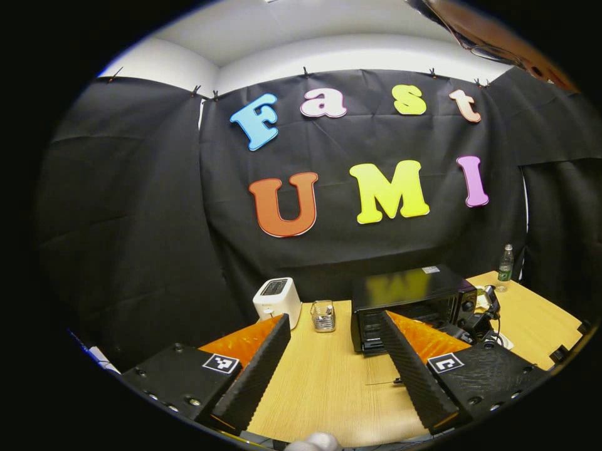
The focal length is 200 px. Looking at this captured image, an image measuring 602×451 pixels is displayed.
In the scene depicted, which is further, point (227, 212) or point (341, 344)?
point (227, 212)

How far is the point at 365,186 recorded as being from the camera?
2.526 ft

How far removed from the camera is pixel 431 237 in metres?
0.711

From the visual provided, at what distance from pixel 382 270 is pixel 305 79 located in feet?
3.681

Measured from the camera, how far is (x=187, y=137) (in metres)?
0.725

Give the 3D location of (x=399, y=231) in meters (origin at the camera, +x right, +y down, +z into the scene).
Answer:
(0.401, 0.027, 0.745)

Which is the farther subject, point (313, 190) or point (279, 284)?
point (313, 190)

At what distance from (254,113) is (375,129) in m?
0.580

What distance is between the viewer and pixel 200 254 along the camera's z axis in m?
0.760

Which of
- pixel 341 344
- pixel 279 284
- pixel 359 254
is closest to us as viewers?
pixel 341 344

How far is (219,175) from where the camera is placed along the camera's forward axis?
32.34 inches

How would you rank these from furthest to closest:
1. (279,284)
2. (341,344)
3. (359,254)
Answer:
(359,254)
(279,284)
(341,344)

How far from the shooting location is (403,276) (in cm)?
50.1

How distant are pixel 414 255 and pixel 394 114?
0.747 metres

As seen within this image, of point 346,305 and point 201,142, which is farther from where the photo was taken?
point 201,142

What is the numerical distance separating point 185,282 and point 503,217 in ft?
4.955

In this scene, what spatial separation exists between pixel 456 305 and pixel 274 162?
868 millimetres

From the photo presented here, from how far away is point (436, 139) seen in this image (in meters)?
0.694

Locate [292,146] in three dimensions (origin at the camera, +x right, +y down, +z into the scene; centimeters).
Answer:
(-4.9, -39.1, 81.2)

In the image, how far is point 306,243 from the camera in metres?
0.811

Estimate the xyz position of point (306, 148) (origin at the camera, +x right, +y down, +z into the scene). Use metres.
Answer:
(0.014, -0.374, 0.804)

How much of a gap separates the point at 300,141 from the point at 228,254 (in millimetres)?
651

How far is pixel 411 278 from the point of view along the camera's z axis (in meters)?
0.474
